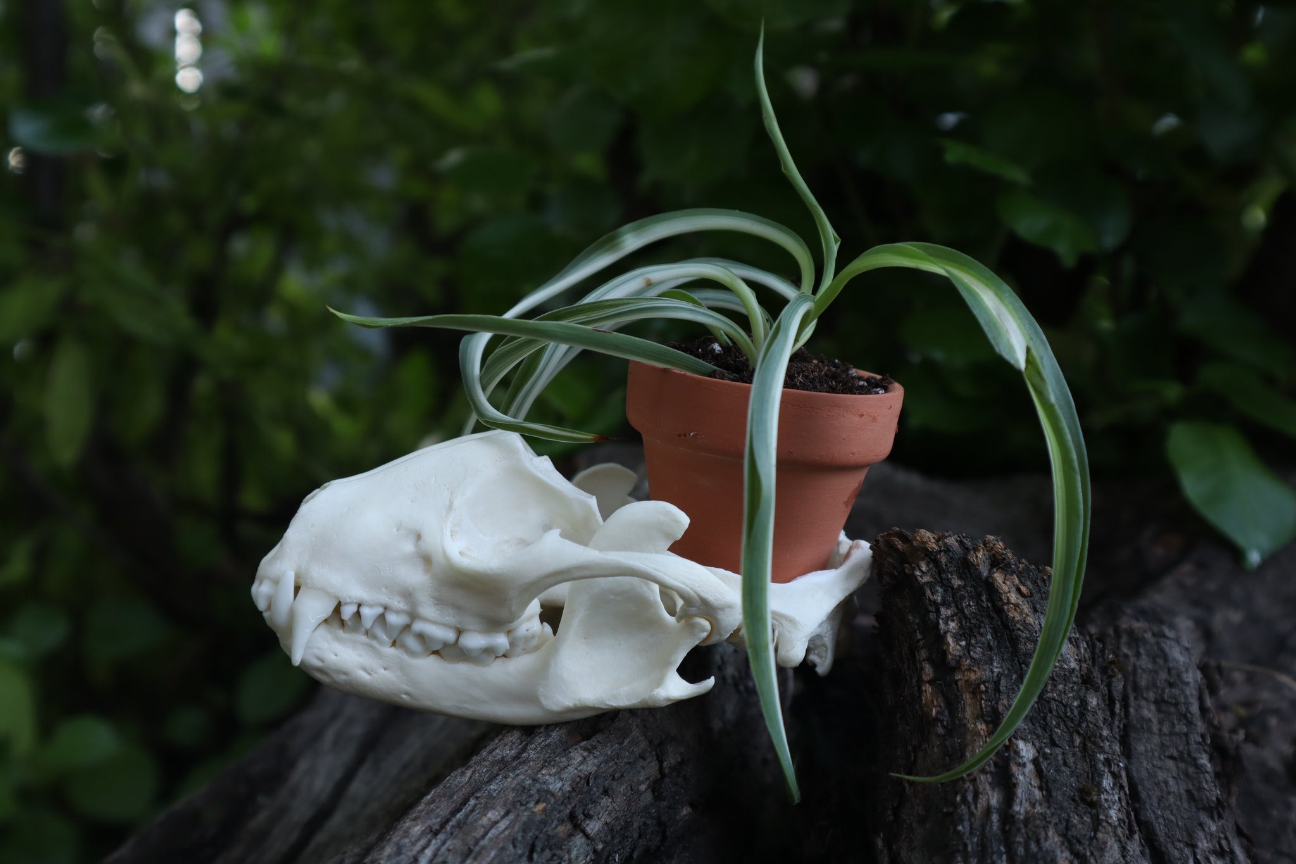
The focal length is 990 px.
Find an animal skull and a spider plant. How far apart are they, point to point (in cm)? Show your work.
Animal skull: at (492, 571), depth ≈ 19.4 cm
Spider plant: at (771, 359), depth ≈ 18.1 cm
Difference in the image plane ≈ 6.7 cm
Depth difference = 19.4 - 18.1 = 1.3 cm
Total distance = √(difference in the image plane² + depth difference²) = √(6.7² + 1.3²) = 6.8 cm
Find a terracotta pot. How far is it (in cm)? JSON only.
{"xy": [717, 450], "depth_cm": 21.2}
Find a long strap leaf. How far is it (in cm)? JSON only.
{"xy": [1059, 442], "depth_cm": 17.4}
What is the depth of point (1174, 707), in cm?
22.1
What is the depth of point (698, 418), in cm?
21.1
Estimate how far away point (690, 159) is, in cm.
31.5
